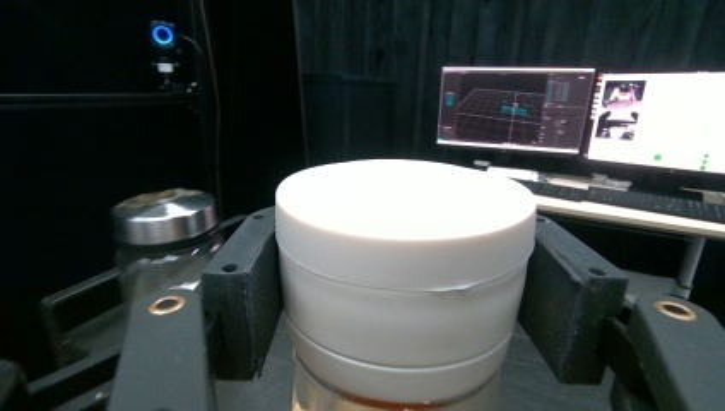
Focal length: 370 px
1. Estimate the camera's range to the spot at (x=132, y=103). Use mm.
about 1112 mm
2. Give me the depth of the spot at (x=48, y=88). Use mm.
about 924 mm
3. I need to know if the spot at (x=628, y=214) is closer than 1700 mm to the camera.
yes
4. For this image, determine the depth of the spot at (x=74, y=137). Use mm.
about 985 mm
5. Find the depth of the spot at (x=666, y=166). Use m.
about 1.338 m
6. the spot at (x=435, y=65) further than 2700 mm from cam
no
